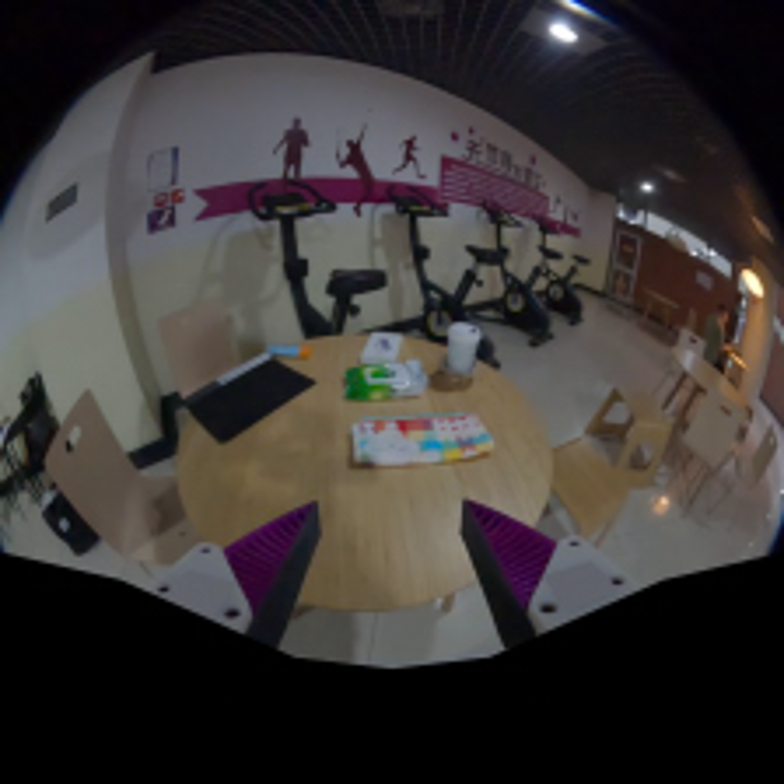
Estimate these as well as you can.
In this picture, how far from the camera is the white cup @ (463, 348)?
80 cm
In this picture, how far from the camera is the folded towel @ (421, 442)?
63 cm
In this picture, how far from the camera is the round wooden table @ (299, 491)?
53 cm
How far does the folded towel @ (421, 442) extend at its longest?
30 cm
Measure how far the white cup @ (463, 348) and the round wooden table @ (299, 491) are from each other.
54 cm
